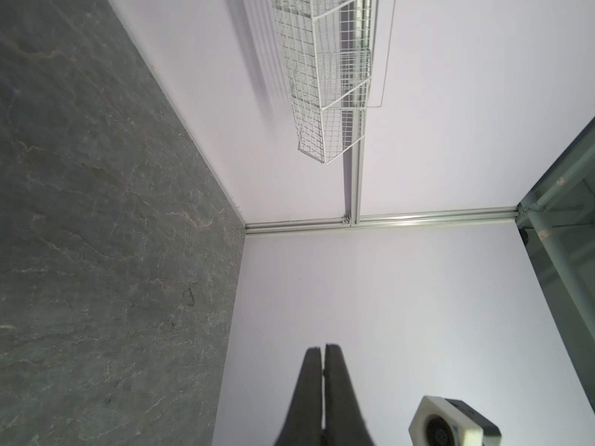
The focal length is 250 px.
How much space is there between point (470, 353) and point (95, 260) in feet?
2.798

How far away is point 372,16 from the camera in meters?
0.386

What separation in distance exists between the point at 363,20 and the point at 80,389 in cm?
61.2

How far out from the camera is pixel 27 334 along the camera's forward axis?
27.9 centimetres

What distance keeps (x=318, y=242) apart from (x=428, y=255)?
0.374 m

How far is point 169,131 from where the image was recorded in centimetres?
51.5

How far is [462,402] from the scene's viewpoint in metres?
0.166

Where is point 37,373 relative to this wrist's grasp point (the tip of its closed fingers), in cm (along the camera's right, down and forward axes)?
(-27.4, 9.5, 19.0)

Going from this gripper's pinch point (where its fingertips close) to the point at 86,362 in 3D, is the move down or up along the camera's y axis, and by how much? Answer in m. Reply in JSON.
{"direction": "down", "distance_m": 0.110}

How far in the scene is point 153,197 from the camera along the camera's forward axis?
462mm

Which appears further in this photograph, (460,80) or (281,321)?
(281,321)

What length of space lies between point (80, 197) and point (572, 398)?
108.0cm

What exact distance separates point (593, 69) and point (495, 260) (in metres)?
0.511

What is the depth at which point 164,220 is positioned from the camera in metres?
0.485

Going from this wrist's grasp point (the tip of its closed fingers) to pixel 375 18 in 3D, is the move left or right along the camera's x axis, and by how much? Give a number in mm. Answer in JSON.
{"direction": "right", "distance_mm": 121}

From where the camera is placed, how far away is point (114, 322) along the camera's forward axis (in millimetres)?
374

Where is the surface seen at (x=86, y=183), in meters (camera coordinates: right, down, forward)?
(-0.269, -0.048, 0.346)

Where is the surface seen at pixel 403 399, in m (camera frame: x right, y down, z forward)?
(0.277, 0.430, 0.634)

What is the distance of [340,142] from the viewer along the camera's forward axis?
0.624 m

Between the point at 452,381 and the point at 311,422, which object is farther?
the point at 452,381

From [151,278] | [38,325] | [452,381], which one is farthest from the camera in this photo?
[452,381]

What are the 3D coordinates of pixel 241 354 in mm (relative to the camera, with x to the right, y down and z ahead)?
(-153, 345, 725)

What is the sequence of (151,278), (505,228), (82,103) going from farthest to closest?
(505,228) > (151,278) > (82,103)

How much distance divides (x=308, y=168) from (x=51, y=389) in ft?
1.979

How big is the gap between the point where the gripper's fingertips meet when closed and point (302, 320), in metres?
0.711

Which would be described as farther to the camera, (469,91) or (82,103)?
(469,91)

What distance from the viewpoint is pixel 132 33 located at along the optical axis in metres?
0.434
